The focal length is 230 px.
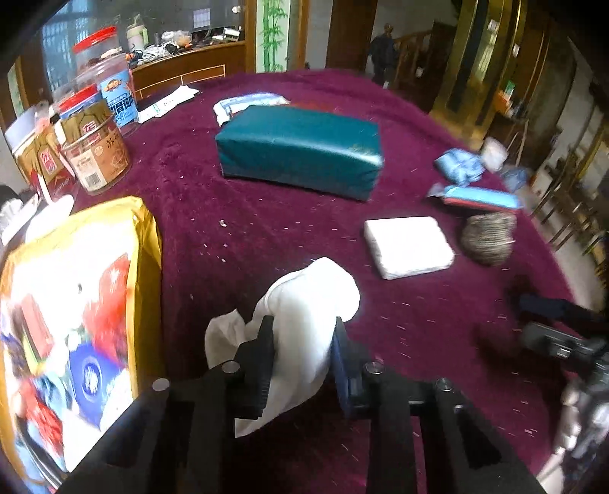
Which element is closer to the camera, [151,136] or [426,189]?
[426,189]

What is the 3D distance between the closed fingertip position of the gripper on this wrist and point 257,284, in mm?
44

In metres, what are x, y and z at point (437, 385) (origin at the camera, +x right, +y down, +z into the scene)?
(0.049, 0.044, 0.064)

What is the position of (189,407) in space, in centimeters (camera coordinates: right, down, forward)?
(-3.7, 4.8, 6.0)

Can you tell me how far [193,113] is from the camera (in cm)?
31.1

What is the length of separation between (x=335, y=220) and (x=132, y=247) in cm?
15.5

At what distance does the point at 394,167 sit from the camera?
0.251m

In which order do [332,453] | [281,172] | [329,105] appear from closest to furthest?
[332,453] → [281,172] → [329,105]

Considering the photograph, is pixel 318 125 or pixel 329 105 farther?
pixel 329 105

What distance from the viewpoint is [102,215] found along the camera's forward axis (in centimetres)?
12.9

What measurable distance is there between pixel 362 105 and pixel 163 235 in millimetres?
415

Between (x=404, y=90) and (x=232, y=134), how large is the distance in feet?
10.577

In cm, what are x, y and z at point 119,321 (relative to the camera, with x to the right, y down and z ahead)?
(-9.5, 3.1, 9.2)

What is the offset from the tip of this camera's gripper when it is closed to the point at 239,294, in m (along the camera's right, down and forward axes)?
(-0.041, -0.013, 0.021)

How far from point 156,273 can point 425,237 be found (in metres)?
0.205

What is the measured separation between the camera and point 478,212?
0.187 metres

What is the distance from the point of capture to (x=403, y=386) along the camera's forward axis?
6.6 cm

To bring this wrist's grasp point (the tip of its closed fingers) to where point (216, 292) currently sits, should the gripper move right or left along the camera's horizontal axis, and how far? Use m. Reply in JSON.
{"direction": "left", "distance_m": 0.057}

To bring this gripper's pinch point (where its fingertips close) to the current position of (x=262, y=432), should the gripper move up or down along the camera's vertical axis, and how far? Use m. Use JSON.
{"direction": "down", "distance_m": 0.061}

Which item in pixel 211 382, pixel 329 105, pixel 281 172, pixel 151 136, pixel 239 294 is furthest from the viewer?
pixel 329 105

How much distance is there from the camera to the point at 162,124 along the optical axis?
296 mm

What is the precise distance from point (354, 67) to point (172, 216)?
5141mm

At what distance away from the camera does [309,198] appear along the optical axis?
20.6cm

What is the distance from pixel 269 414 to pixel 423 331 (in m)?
0.115

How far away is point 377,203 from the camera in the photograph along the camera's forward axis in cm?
21.1

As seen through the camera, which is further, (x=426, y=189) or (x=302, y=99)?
(x=302, y=99)

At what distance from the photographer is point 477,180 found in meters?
0.263
